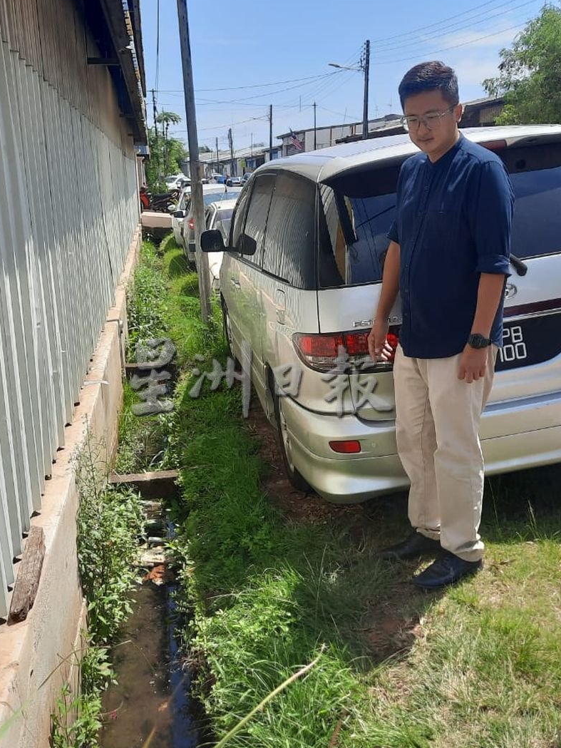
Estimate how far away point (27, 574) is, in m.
2.500
